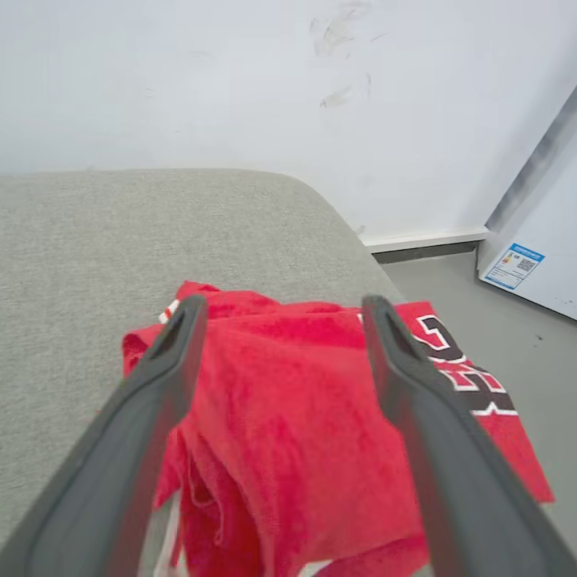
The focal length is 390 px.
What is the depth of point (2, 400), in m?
0.195
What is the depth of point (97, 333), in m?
0.235
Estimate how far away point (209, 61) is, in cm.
48.4
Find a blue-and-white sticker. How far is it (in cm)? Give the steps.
Pixel: (514, 267)
Opposite edges: (495, 285), (529, 249)
Size in pixels = √((529 - 495)² + (285 - 249)²) = 50 px
Real size ≈ 11.3 cm
Depth = focal length × real size / size in pixels = 390 × 11.3 / 50 = 88.1 cm
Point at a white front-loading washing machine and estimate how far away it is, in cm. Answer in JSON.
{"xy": [576, 265], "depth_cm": 87.9}
